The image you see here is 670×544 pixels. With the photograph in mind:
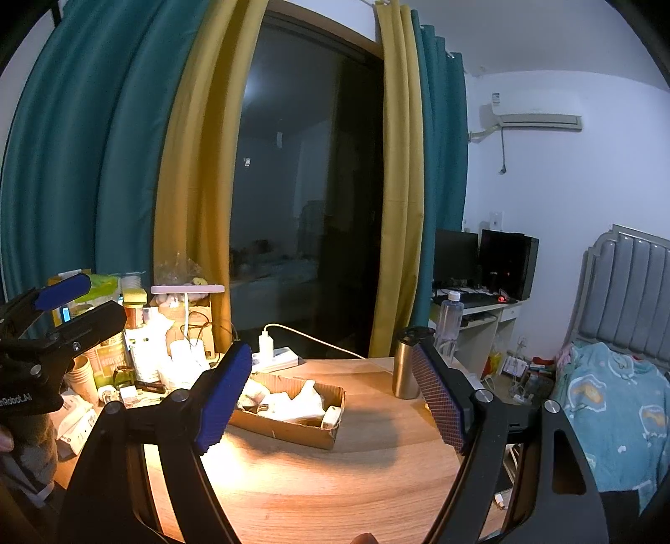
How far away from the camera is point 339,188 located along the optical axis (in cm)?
122.2

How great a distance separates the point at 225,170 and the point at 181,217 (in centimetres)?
18.5

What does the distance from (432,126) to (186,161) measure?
110.5 centimetres

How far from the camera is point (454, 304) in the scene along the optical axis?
0.61 meters

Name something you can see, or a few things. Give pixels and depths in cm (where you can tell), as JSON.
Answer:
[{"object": "lit pink desk lamp", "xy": [187, 289], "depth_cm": 43.8}, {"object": "bed", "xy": [611, 397]}]

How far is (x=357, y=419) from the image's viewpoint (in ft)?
1.58

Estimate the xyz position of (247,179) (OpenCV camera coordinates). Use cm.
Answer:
(-33.4, -37.6, 94.1)

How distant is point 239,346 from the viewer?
0.365 feet

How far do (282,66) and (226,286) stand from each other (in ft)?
3.28

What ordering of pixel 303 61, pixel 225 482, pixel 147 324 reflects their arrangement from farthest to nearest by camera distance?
pixel 303 61 → pixel 147 324 → pixel 225 482

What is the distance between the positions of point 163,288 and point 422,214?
3.467 feet

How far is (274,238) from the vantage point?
105.8cm

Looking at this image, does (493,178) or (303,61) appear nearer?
(303,61)

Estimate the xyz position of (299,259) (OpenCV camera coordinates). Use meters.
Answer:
(-0.142, -0.065, 1.142)

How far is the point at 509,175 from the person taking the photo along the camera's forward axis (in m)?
1.63

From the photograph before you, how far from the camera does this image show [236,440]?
388mm

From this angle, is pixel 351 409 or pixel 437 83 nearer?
pixel 351 409

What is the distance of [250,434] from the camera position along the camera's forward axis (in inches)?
16.20
